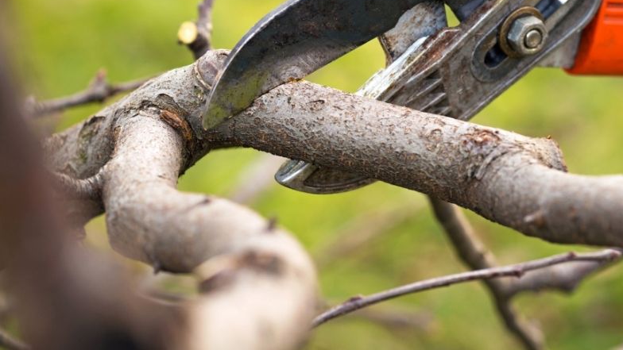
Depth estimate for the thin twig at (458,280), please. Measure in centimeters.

44.8 cm

